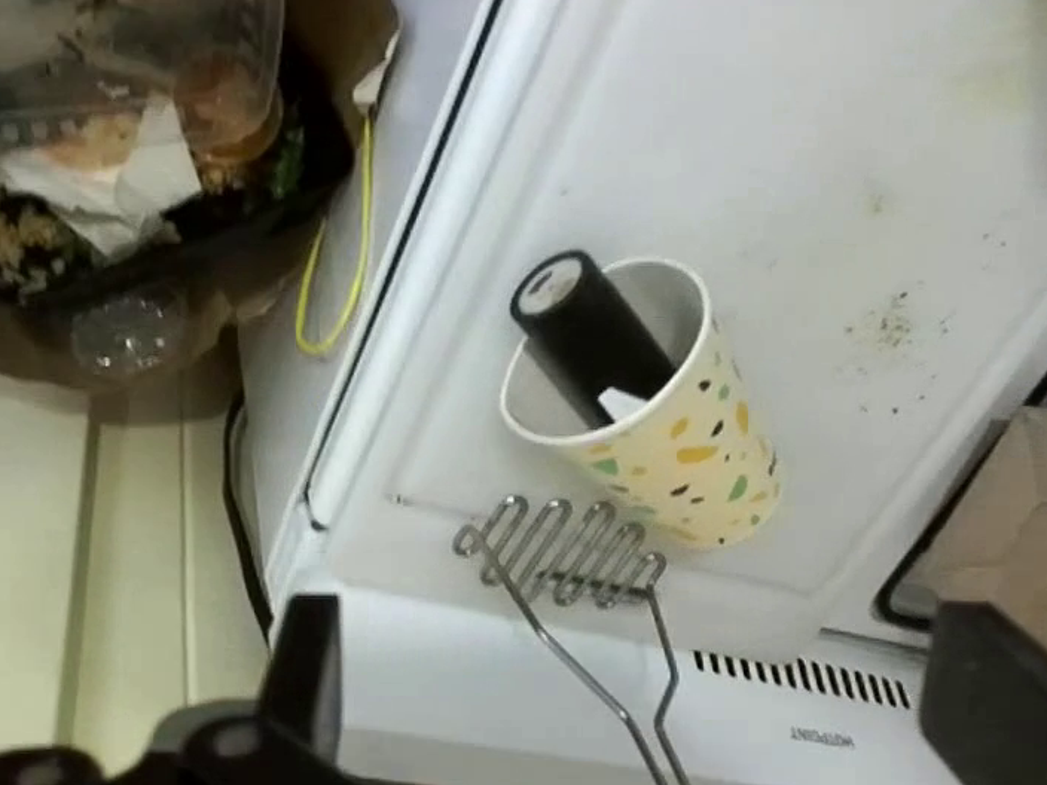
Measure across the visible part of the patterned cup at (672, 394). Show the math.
Actual span ~ 7.5 cm
Opposite edges: (601, 488), (720, 332)
Span in the image = sqrt((720 - 601)**2 + (488 - 332)**2) = 196 px
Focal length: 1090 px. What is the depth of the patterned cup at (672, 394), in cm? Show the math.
Distance = focal length * actual span / span in the image = 1090 * 7.5 / 196 = 41.7 cm
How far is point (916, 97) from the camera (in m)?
0.430
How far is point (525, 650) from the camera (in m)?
0.553
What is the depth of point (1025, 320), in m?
0.507
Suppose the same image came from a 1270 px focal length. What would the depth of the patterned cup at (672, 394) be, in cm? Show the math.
Distance = focal length * actual span / span in the image = 1270 * 7.5 / 196 = 48.6 cm
